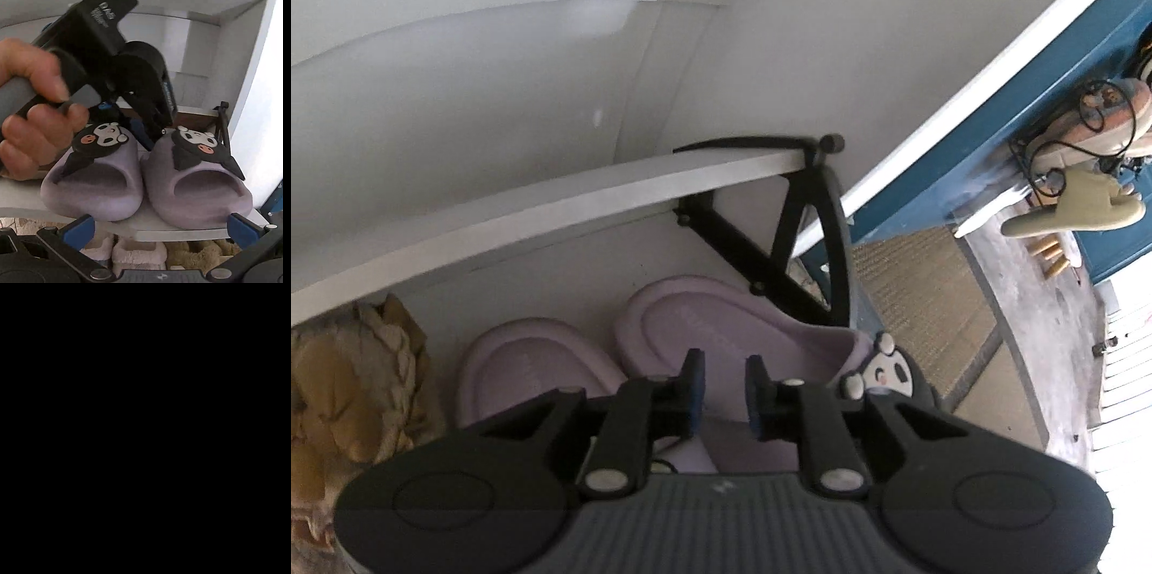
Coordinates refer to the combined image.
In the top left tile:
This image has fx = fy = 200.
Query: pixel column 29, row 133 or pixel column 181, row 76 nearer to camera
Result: pixel column 29, row 133
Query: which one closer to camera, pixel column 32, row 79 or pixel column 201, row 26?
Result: pixel column 32, row 79
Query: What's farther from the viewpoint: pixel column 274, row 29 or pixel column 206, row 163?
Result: pixel column 274, row 29
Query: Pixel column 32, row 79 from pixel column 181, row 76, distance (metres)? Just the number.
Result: 0.354
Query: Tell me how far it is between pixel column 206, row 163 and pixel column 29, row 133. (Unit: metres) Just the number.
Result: 0.132
